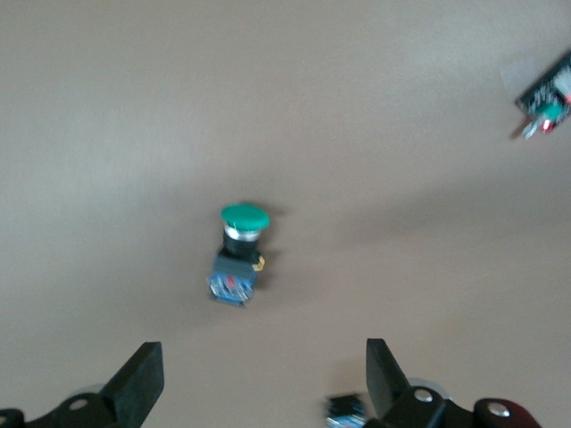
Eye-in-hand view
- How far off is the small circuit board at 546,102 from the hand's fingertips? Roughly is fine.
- 26 cm
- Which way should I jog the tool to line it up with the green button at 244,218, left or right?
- left
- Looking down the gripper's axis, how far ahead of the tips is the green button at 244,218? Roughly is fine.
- 11 cm
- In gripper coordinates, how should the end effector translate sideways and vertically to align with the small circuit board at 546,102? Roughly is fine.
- right: 19 cm and up: 14 cm
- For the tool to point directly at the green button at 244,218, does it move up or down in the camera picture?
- up
